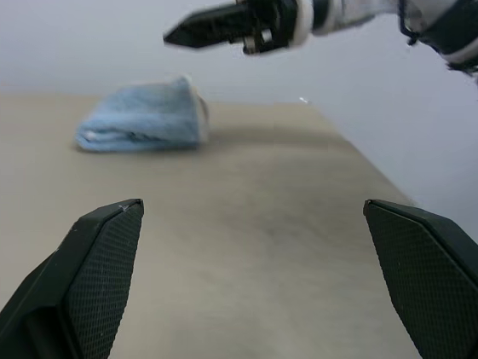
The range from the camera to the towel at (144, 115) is 38.3 cm.
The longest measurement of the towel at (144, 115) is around 13.9 cm.
